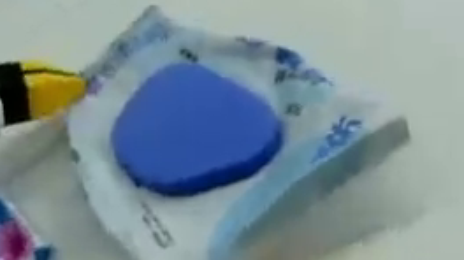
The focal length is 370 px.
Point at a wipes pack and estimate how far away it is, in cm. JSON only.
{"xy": [190, 238], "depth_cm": 14.6}
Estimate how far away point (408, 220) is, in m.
0.128
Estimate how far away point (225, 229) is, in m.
0.138
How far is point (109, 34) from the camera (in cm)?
32.3
